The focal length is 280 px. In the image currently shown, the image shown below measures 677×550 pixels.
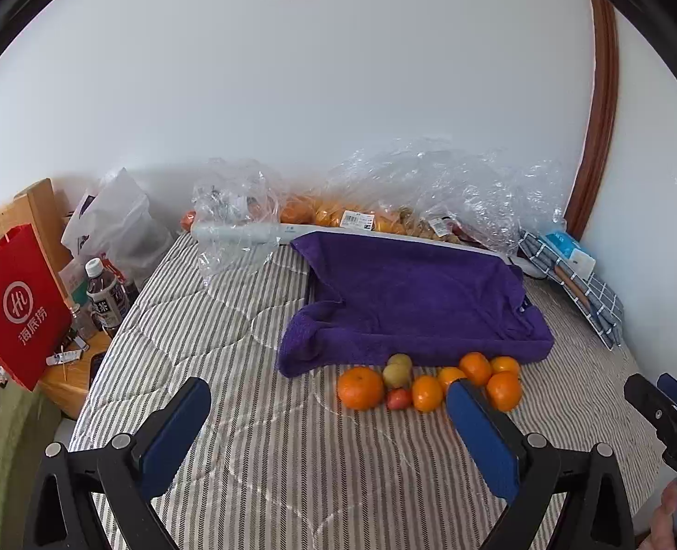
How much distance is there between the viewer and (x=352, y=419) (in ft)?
0.77

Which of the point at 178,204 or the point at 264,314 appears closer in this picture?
the point at 264,314

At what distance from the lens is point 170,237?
54.0cm

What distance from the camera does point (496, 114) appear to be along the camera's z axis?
0.48m

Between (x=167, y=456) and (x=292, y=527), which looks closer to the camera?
(x=167, y=456)

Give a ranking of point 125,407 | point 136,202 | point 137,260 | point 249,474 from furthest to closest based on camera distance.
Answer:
point 137,260 → point 136,202 → point 125,407 → point 249,474

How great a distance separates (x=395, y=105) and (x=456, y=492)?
59.8 cm

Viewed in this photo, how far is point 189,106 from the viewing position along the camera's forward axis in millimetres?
440

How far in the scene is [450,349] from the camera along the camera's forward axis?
0.908ft

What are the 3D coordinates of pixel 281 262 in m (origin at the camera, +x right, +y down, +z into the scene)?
(-0.086, -0.019, 0.423)

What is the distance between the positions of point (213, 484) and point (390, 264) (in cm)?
37.0

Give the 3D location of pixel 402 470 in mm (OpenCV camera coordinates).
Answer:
(56, 163, 193)

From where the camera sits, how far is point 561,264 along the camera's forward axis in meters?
0.42

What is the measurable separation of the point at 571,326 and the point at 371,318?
0.39 m

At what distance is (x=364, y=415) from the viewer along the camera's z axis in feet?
0.78

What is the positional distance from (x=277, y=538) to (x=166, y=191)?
25.60 inches

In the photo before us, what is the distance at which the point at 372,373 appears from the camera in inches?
9.57

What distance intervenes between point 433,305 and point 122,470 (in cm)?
37.4

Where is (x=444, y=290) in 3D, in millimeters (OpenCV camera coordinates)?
(155, 21, 395)

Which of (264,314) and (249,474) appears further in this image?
(264,314)

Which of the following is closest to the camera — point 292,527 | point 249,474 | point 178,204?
point 292,527

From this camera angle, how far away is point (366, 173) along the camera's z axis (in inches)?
20.62

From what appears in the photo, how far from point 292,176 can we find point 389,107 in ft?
0.78
